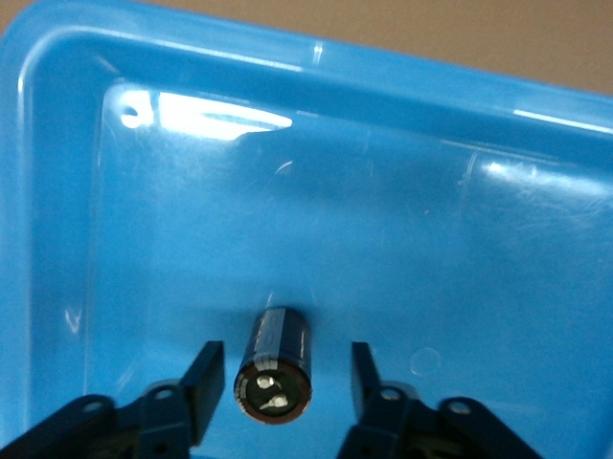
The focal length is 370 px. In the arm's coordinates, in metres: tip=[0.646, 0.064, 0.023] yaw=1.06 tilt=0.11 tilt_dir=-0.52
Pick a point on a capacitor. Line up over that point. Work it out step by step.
Capacitor: at (275, 358)
Going straight down, the gripper lands at: (286, 373)
Error right in the image: about -0.002 m
Error up in the image: about 0.020 m
Image right, in the arm's axes = (cos(yaw), sin(yaw)) = (cos(1.06), sin(1.06)) = (0.489, 0.872)
Image up, in the arm's axes = (-sin(yaw), cos(yaw)) = (-0.872, 0.489)
Move = error right * image right + error up * image up = -0.002 * (0.489, 0.872) + 0.020 * (-0.872, 0.489) = (-0.018, 0.008) m
Target = tip + move = (0.646, 0.064) + (-0.018, 0.008) = (0.628, 0.072) m
Length of the move = sqrt((-0.018)^2 + 0.008^2) = 0.01970 m
Lined up to begin with (within 0.02 m)? 0.01970 < 0.02, so yes
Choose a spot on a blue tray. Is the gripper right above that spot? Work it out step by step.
Blue tray: at (57, 191)
Going straight down, the gripper lands at: (286, 373)
Error right in the image: about -0.092 m
Error up in the image: about 0.083 m
Image right, in the arm's axes = (cos(yaw), sin(yaw)) = (cos(1.06), sin(1.06)) = (0.489, 0.872)
Image up, in the arm's axes = (-sin(yaw), cos(yaw)) = (-0.872, 0.489)
Move = error right * image right + error up * image up = -0.092 * (0.489, 0.872) + 0.083 * (-0.872, 0.489) = (-0.117, -0.040) m
Target = tip + move = (0.646, 0.064) + (-0.117, -0.040) = (0.529, 0.024) m
Length of the move = sqrt((-0.117)^2 + (-0.040)^2) = 0.124 m
Lined up (within 0.02 m)? 0.124 >= 0.02, so no
